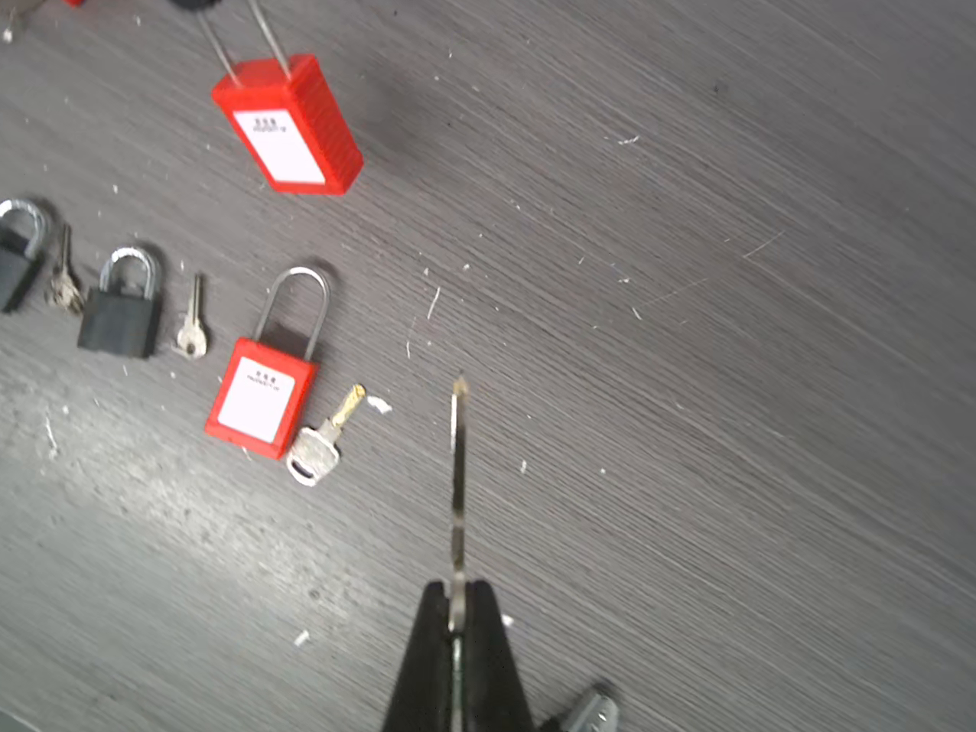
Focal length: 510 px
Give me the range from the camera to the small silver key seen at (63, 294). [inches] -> Approximately 10.2 inches
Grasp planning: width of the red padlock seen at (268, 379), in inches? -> Approximately 1.6 inches
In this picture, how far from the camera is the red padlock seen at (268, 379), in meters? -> Approximately 0.246 meters
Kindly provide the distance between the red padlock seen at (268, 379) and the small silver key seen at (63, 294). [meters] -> Approximately 0.114 meters
